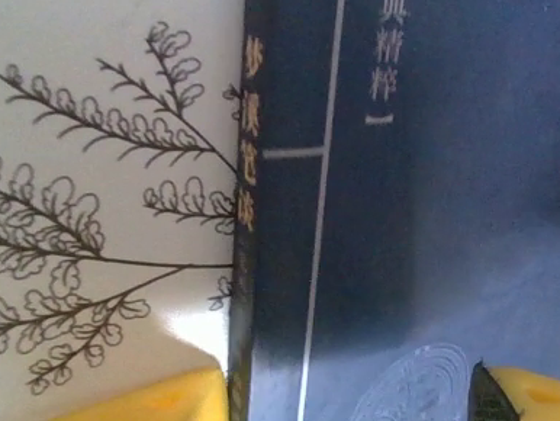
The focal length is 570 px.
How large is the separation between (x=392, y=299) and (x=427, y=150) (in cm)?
2.7

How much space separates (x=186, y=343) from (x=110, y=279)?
1.7cm

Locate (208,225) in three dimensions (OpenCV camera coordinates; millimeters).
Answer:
(-10, 2, 84)

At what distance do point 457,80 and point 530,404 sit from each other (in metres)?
0.048

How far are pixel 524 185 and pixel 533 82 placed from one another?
0.020 m

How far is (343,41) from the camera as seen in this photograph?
0.244 ft

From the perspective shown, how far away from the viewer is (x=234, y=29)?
0.243 ft

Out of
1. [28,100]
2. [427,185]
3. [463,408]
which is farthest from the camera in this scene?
[463,408]

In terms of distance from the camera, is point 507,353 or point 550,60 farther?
point 507,353

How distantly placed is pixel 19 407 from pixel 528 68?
9.3cm

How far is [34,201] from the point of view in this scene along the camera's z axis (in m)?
0.071

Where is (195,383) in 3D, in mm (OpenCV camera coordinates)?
(-12, 26, 87)

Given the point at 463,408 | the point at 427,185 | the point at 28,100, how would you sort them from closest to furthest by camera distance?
the point at 28,100 < the point at 427,185 < the point at 463,408

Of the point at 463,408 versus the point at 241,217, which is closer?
the point at 241,217

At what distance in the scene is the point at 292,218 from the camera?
81mm

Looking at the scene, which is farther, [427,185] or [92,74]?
[427,185]

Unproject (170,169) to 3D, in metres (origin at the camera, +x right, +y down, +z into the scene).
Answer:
(-0.014, -0.006, 0.077)

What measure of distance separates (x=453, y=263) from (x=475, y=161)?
19 mm

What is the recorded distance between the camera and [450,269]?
101 mm

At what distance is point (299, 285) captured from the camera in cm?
8.6

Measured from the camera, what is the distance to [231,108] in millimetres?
78

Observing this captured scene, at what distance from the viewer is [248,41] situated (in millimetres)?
74

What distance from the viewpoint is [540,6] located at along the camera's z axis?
8.8 centimetres
